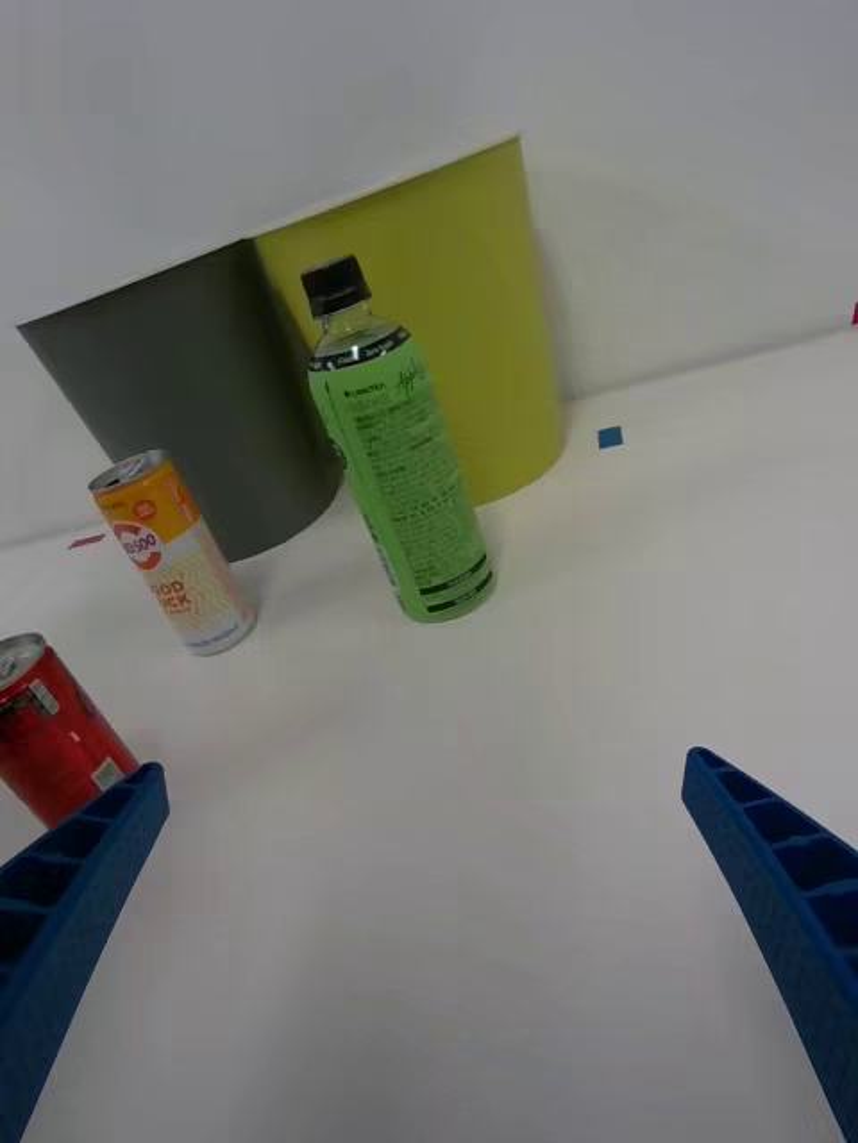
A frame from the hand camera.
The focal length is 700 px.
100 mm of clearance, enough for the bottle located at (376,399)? yes
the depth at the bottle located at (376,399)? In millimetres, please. 353 mm
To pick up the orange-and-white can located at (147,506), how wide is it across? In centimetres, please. 4.9 cm
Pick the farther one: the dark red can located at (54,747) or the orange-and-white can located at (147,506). the orange-and-white can
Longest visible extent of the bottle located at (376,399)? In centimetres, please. 20.5 cm
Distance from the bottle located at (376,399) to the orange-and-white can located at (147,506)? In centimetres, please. 16.7 cm
